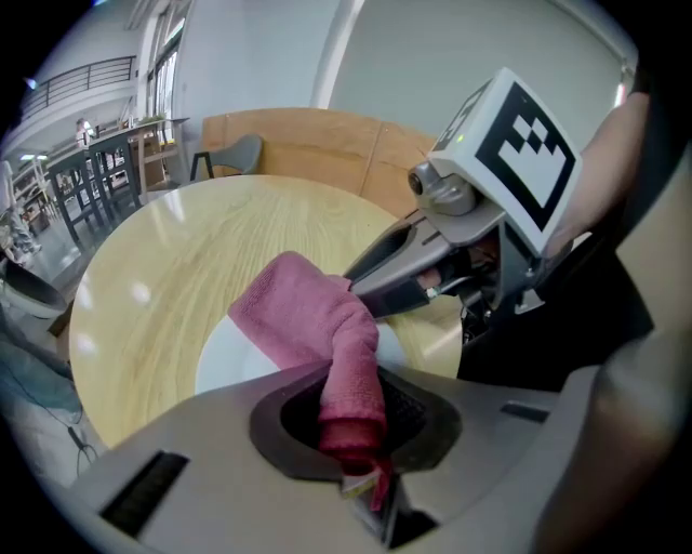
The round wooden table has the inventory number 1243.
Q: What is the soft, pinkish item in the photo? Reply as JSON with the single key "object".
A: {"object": "cloth"}
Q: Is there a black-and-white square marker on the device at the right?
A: Yes, there is
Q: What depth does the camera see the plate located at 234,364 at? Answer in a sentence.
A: In camera coordinates, the plate located at 234,364 has a depth of 3.5 in.
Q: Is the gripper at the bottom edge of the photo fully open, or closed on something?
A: Closed on something
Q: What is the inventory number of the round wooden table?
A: 1243
